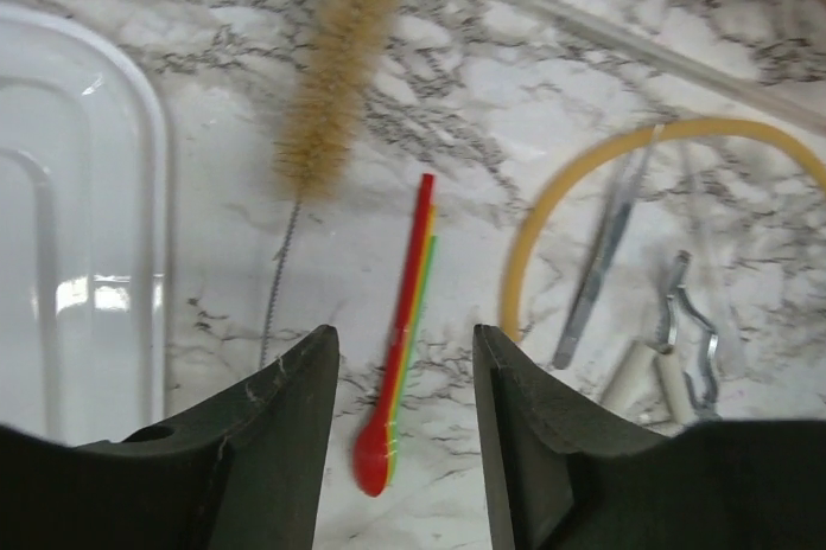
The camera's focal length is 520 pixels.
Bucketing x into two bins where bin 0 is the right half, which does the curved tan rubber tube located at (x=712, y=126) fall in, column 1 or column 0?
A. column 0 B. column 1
A
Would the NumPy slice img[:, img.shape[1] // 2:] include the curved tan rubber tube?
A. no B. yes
B
